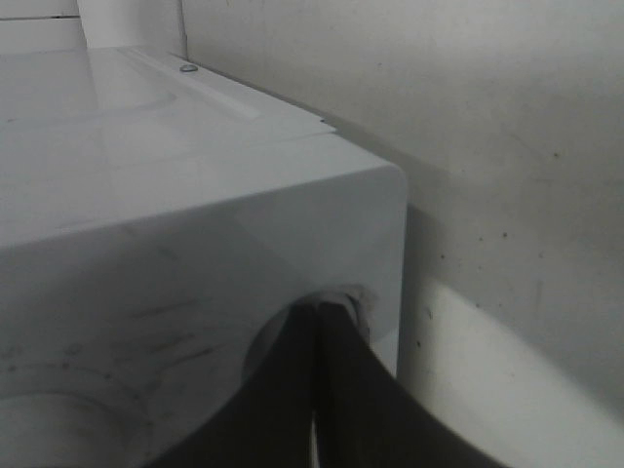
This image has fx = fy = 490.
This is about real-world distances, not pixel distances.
Prompt: How far does pixel (79,234) sit from pixel (139,209)?
Response: 12 mm

Prompt: How far is pixel (79,234) from me, looking through this camera?
Response: 84 mm

Prompt: distance from camera to pixel (427,242)?
Response: 144 mm

